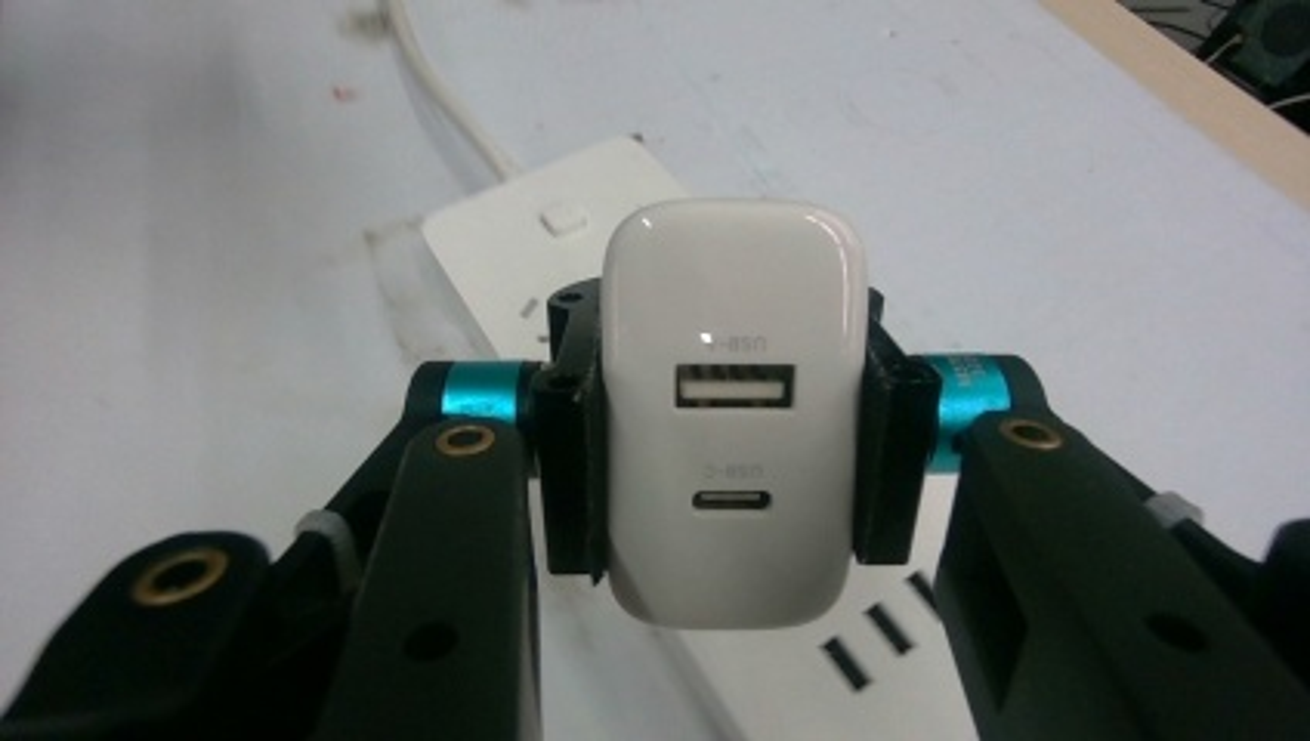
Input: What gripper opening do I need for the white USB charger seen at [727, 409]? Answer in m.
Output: 0.030 m
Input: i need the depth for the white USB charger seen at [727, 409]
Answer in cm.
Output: 8.2 cm
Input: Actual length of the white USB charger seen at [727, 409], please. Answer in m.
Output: 0.056 m
